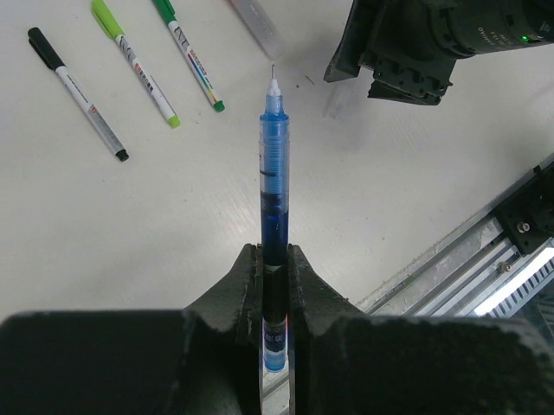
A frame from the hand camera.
Q1. What's the z-distance of the point at x=28, y=45 from the camera in centimeters?
A1. about 30.8 centimeters

Q2. Checking: how far is the point at x=460, y=133 from the point at x=473, y=380 in centimeters?
A2. about 45.0 centimeters

Q3. Camera-to-point at x=78, y=28 range in centimeters?
A3. about 32.0 centimeters

